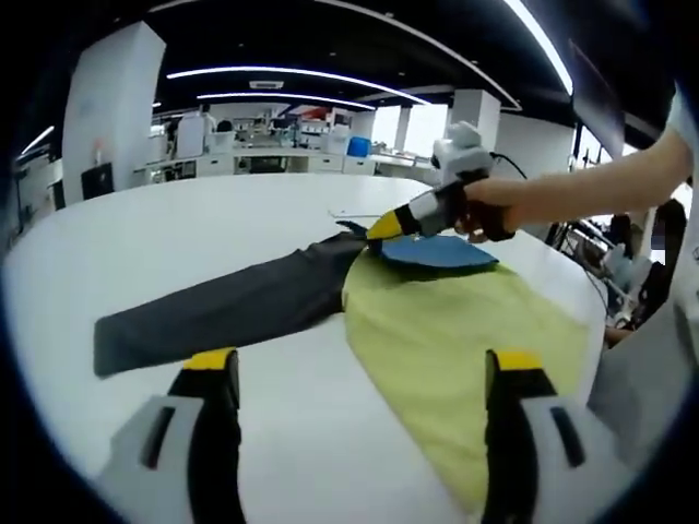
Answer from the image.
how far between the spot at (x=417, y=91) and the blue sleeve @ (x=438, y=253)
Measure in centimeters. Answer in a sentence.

It comes to 602.6 cm.

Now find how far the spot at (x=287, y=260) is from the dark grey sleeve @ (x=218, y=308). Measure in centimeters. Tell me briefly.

Around 13.2 cm.

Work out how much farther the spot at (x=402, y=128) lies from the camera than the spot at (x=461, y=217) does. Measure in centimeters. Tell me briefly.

Around 573.7 cm, I think.

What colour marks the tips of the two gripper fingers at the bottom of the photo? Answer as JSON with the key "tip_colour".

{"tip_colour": "yellow"}

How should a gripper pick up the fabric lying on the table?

Pinch a raised fold or an edge of the fabric gently and lift it slowly so it doesn't slip or bunch up.

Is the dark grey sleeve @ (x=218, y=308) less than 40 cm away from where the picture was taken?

yes

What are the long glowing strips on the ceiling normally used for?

They are used to light up the room.

